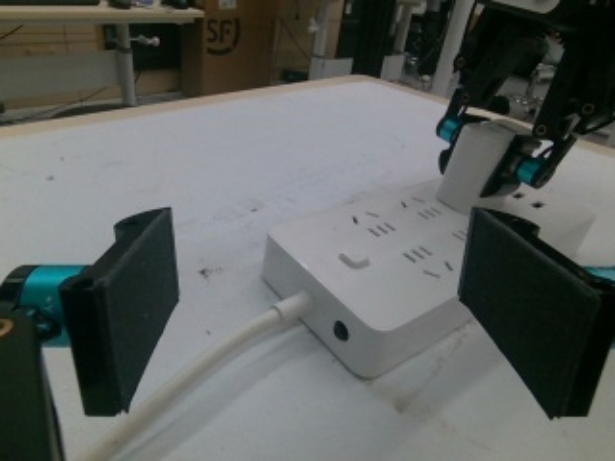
1. What distance is the power strip @ [398, 279] from the camera at? (Unit: cm)
19.7
2. Does the charger @ [477, 166] fall at a range of less than 20 cm from the camera? Write 1 for yes and 0 for no.
0
3. Is the camera more than 7.6 cm away from the surface at [435, 388]? Write 1 for yes and 0 for no.
1
4. Would you say the surface at [556, 296] or the surface at [296, 408] is farther from the camera?
surface at [296, 408]
5. What's the range from the camera to the surface at [491, 164]? (Unit: cm)
24.7
6. Which is the more faraway one, the surface at [50, 143] or the surface at [558, 77]?
surface at [50, 143]
7. how far between the charger @ [477, 166] and the power strip @ [398, 279]
(Unit: cm)
10.0
8. Straight-line distance, the surface at [296, 408] to the surface at [50, 143]? (Unit: cm)
31.0
